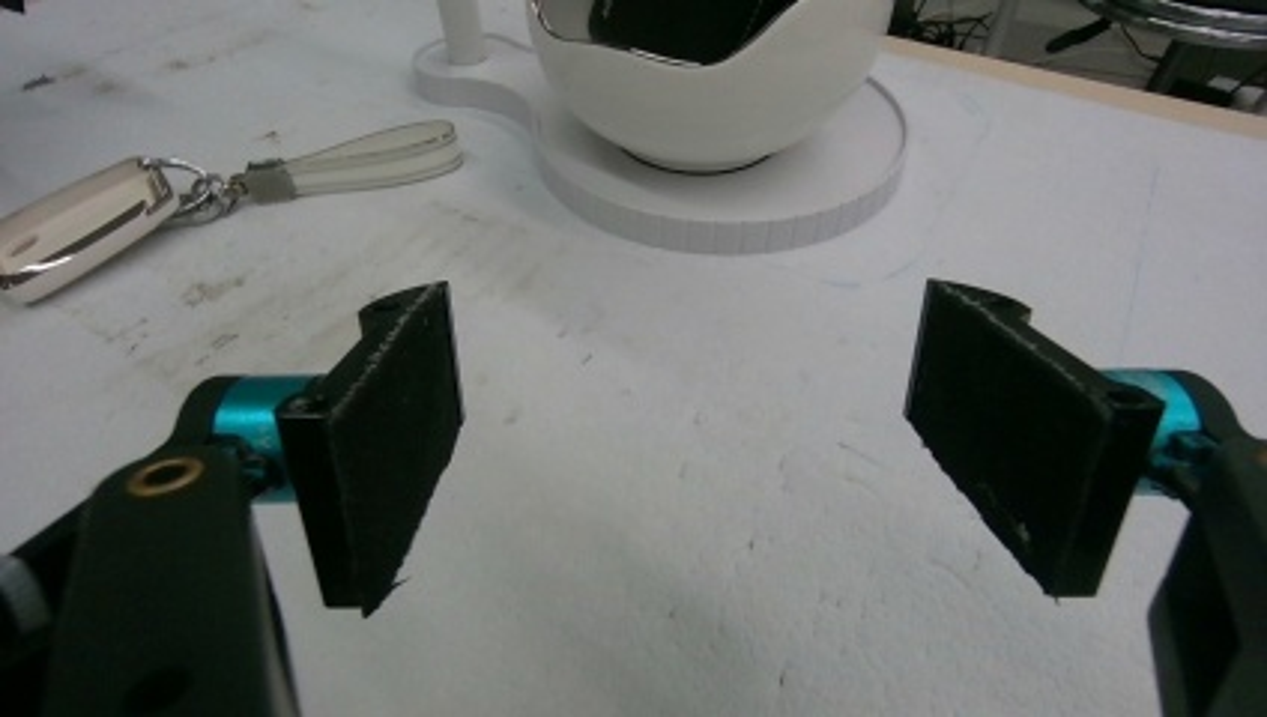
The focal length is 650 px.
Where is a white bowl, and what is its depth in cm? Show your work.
Position in the image: (700, 118)
Endpoints: (551, 86), (859, 86)
Apparent span = 859 − 551 = 308 px
Actual span ≈ 11.1 cm
Distance = focal length × actual span ÷ apparent span = 650 × 11.1 ÷ 308 = 23.4 cm
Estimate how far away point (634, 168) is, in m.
0.266
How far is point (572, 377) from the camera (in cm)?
20.8
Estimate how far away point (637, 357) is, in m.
0.214
